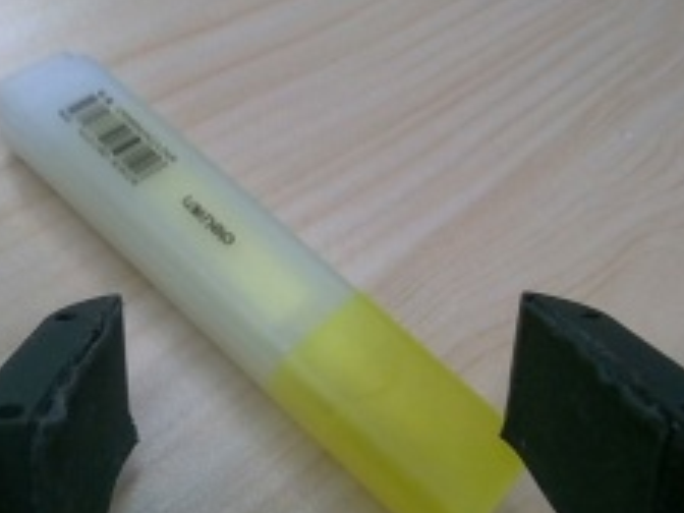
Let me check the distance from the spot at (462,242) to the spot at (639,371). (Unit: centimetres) 7.6 cm
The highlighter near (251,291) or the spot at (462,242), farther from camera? The spot at (462,242)
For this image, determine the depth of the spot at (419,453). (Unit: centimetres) 10.6 cm
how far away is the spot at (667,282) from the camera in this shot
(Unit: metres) 0.160 m
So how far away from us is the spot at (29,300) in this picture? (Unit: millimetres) 116 mm
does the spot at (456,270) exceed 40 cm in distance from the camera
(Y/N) N
